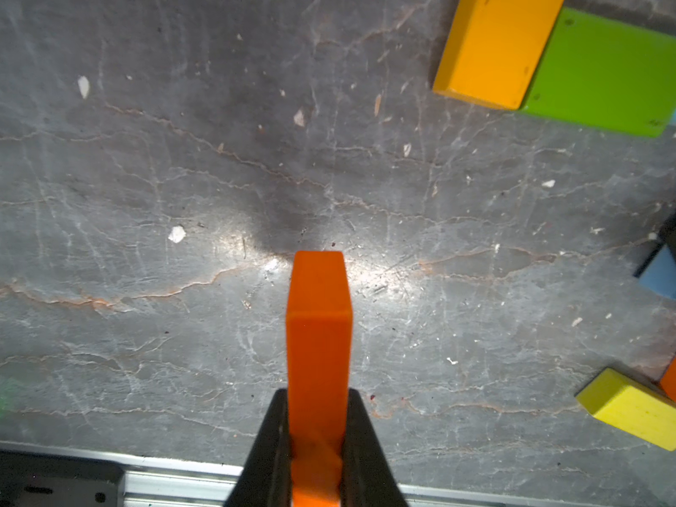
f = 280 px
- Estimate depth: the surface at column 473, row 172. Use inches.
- It's roughly 5.1 in from the lens.
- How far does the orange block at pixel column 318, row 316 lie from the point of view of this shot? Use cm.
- Roughly 6.3 cm.
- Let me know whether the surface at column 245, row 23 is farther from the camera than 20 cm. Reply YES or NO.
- NO
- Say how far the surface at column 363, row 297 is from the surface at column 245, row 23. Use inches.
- roughly 4.7 in
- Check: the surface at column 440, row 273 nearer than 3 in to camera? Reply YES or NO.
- NO
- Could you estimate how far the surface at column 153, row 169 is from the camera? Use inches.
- The surface at column 153, row 169 sits about 4.3 in away.
